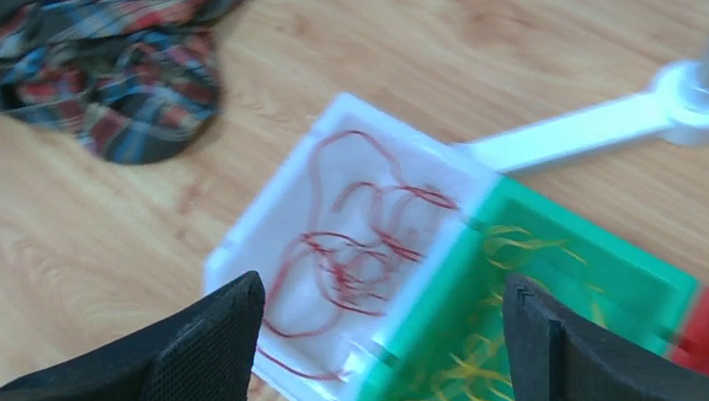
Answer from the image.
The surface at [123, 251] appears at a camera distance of 44 cm.
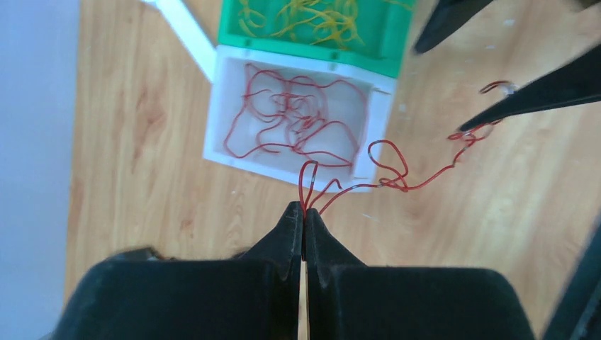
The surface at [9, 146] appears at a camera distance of 42 cm.
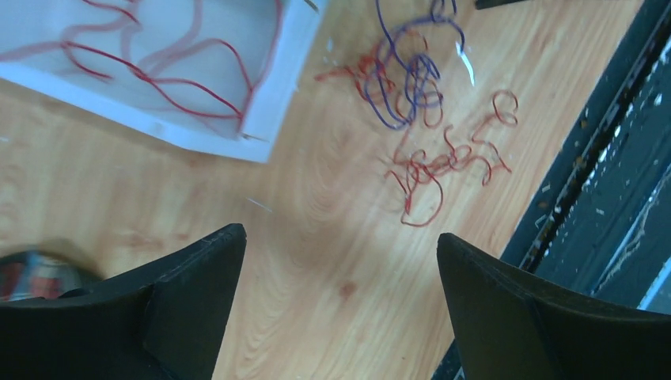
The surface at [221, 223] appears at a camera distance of 27 cm.
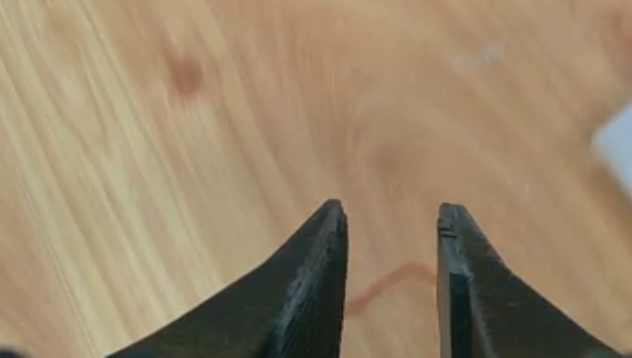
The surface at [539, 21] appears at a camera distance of 29 cm.
